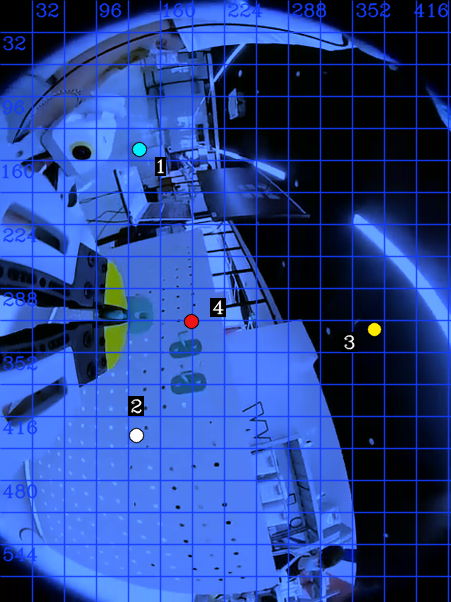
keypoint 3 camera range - 1.72 m
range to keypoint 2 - 0.19 m
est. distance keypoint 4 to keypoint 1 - 4.33 m
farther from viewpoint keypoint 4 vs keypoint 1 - Keypoint 1
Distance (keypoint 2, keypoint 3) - 2.39 m
